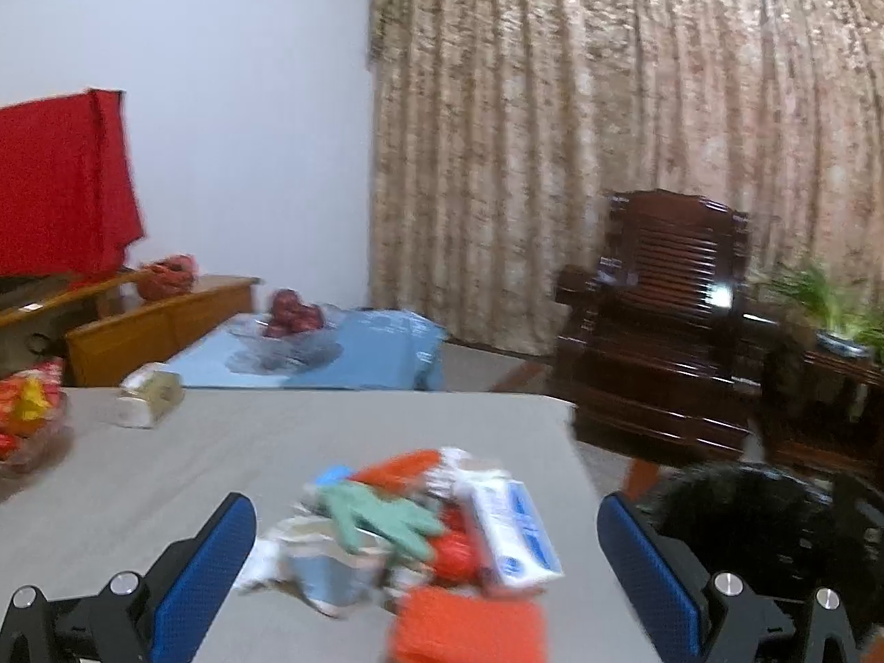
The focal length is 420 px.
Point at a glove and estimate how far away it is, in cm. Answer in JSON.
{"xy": [355, 508], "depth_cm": 30.9}
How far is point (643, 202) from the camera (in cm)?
164.4
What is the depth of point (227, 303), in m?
1.453
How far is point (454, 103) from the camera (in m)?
2.096
